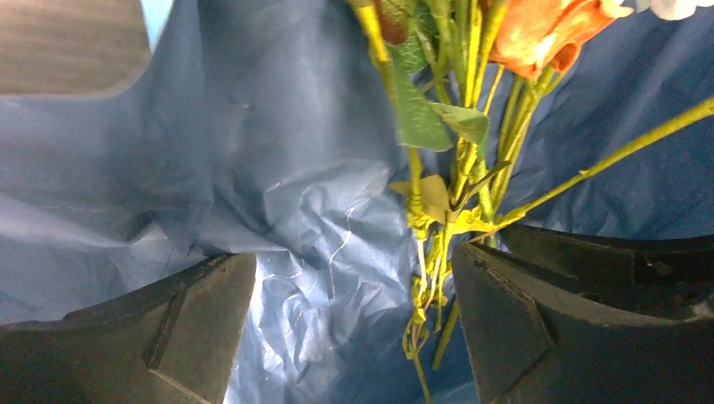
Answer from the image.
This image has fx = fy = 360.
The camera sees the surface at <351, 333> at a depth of 8 inches.
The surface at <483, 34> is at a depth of 5 inches.
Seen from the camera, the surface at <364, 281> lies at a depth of 7 inches.
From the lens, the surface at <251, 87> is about 4 inches away.
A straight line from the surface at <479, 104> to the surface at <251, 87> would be 4 inches long.
